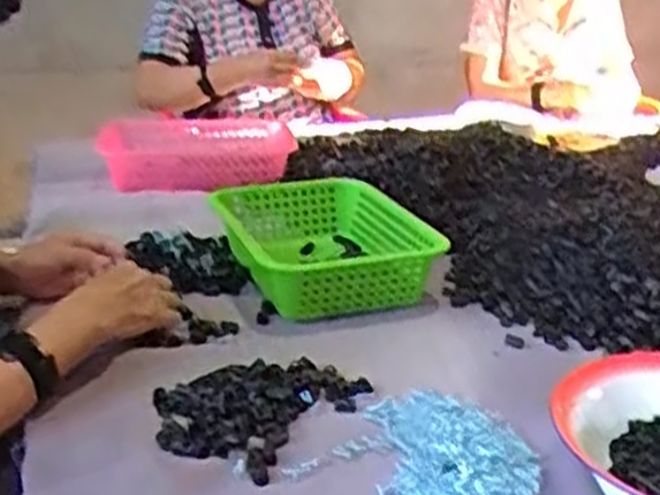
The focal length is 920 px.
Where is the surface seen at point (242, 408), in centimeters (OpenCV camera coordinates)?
(-7.4, 13.7, 78.2)

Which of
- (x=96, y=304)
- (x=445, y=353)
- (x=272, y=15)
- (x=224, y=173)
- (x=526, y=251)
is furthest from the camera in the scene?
(x=272, y=15)

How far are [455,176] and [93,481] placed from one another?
819 millimetres

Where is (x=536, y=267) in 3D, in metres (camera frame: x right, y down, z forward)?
(0.231, 0.023, 1.028)

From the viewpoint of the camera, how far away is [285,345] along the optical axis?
0.902 m

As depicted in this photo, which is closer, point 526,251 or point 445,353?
point 445,353

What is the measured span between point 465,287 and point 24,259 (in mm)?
485

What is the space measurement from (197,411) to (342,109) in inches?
54.16

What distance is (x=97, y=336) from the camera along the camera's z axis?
83.9 centimetres

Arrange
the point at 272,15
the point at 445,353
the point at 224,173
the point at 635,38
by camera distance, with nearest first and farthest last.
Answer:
1. the point at 445,353
2. the point at 224,173
3. the point at 272,15
4. the point at 635,38

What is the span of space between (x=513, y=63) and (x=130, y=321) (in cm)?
151.1

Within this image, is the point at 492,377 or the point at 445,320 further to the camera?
the point at 445,320

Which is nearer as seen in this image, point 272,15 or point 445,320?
point 445,320

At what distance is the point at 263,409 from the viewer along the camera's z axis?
788mm

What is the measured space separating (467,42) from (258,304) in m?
1.382

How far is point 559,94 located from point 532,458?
148.6 centimetres

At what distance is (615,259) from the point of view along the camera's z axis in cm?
99.5

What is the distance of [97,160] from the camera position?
47.80 inches

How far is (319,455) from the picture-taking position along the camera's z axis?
74.2 cm

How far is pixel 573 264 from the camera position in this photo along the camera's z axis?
39.58 inches

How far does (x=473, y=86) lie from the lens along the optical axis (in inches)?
85.93

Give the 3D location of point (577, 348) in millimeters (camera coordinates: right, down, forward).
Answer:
(251, 102, 931)

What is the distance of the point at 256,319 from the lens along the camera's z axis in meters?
0.971
